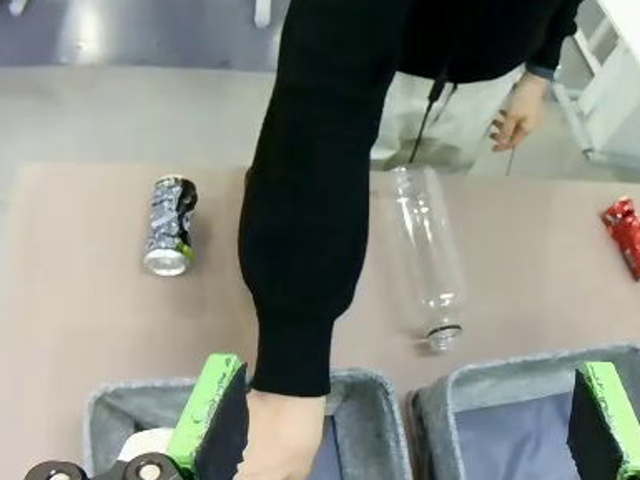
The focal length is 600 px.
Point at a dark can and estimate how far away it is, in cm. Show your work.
Location: (167, 249)
Opposite edges: (165, 274), (178, 176)
Apparent size = sqrt((178 - 165)^2 + (274 - 176)^2) = 99 px
Actual size ≈ 11.4 cm
Distance = focal length * actual size / apparent size = 600 * 11.4 / 99 = 69.1 cm
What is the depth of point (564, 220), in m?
0.882
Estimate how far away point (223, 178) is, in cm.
75.8
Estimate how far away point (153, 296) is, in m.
0.647
